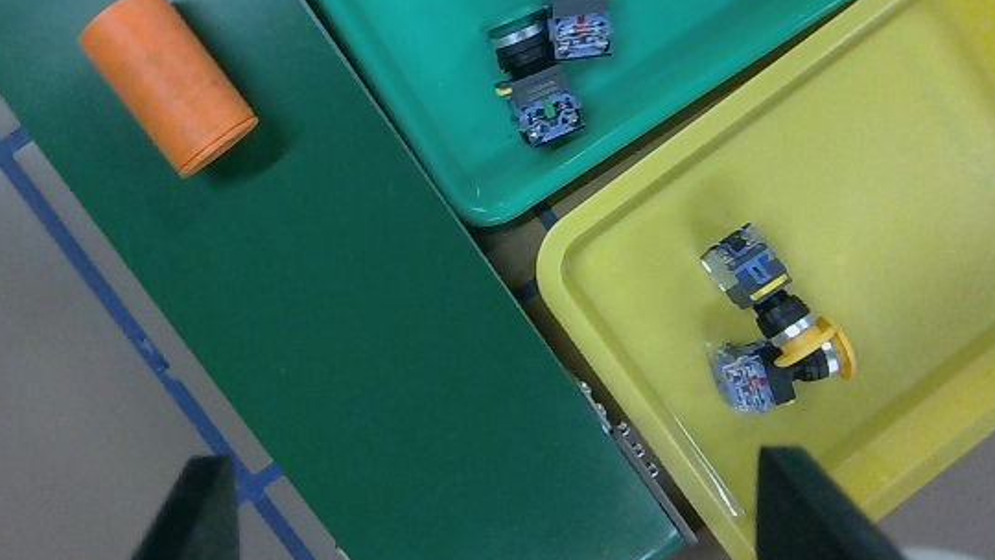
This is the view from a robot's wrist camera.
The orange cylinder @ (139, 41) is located 30 cm from the end effector's fingertips.
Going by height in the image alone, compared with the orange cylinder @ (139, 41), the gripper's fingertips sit lower.
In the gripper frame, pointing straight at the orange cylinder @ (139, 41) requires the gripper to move up.
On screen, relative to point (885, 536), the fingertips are higher.
